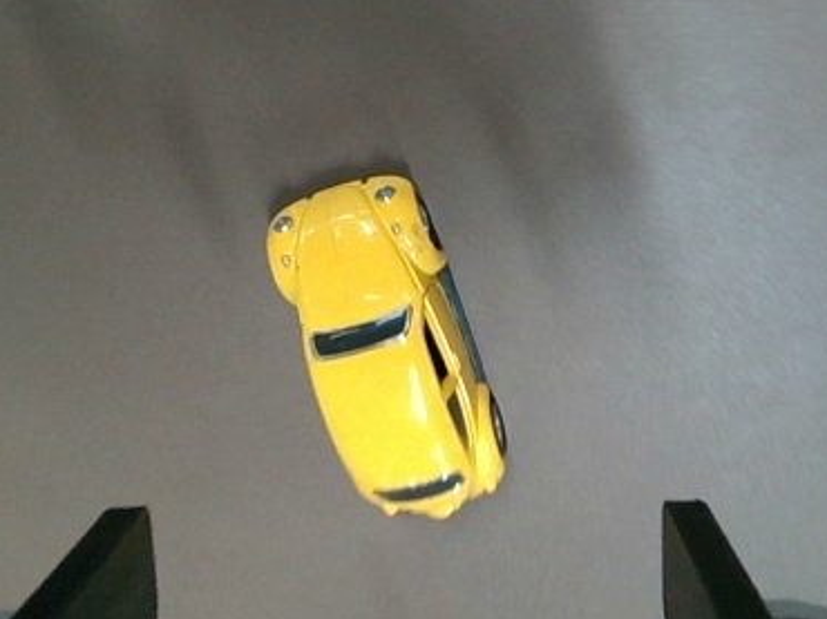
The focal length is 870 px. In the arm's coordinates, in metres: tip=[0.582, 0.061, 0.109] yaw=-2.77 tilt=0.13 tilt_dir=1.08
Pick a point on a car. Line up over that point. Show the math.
Car: at (392, 347)
Going straight down, the gripper lands at: (451, 370)
Offset right in the image ≈ -0.015 m
Offset up in the image ≈ 0.009 m
Image right, in the arm's axes = (cos(yaw), sin(yaw)) = (cos(-2.77), sin(-2.77)) = (-0.932, -0.363)
Image up, in the arm's axes = (-sin(yaw), cos(yaw)) = (0.363, -0.932)
Move = offset right × image right + offset up × image up = -0.015 × (-0.932, -0.363) + 0.009 × (0.363, -0.932) = (0.017, -0.003) m
New position = tip + move = (0.582, 0.061) + (0.017, -0.003) = (0.599, 0.058) m
Distance to move = √(0.017² + (-0.003)²) = 0.017 m
Lined up already (within 0.02 m)? 0.017 < 0.02, so yes
